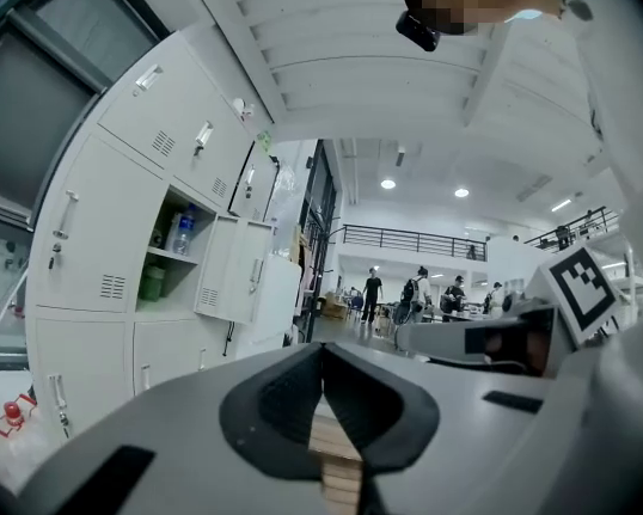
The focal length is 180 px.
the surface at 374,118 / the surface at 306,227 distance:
2.7 meters
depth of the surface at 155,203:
0.4 meters
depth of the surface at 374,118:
1.4 meters
